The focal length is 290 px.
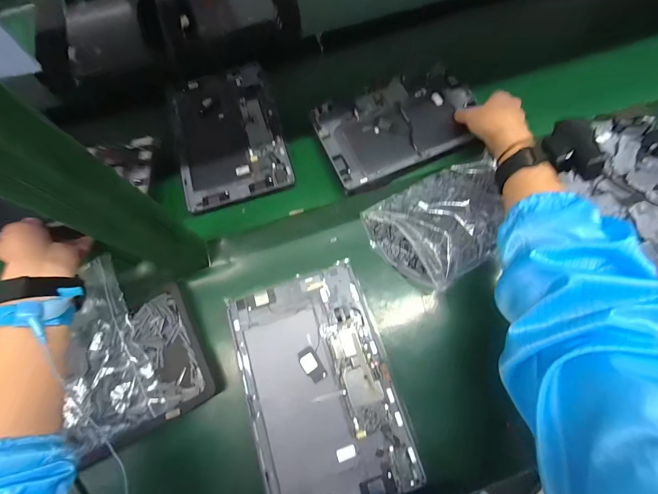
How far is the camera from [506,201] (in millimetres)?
347

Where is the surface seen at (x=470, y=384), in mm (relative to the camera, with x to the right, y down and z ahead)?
(188, 181, 386)

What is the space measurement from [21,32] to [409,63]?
0.881 meters

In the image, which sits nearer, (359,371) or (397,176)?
(359,371)

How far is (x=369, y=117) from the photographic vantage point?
0.463m

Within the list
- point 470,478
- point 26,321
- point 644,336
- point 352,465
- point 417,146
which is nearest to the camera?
point 644,336

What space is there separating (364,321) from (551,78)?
0.692 metres

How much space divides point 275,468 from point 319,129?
1.478 ft

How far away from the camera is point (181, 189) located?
0.446 meters

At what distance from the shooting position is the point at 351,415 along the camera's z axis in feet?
1.087

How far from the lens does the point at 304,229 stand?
17.02 inches

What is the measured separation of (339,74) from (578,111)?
21.06 inches

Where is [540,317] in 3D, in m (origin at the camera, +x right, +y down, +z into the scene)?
(0.188, 0.063, 0.260)

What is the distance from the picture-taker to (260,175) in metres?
0.450

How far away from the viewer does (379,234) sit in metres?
0.414

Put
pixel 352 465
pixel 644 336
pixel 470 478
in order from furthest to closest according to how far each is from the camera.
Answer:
pixel 470 478 → pixel 352 465 → pixel 644 336

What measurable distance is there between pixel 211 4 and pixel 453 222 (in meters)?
0.588

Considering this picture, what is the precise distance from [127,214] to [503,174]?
1.302 ft

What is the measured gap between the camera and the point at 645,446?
0.557 ft

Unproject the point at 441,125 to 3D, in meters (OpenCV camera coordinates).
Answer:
(0.174, -0.188, 0.452)

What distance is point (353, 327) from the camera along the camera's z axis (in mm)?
359

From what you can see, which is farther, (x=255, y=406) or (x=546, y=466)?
(x=255, y=406)

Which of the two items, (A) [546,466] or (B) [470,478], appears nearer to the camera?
(A) [546,466]
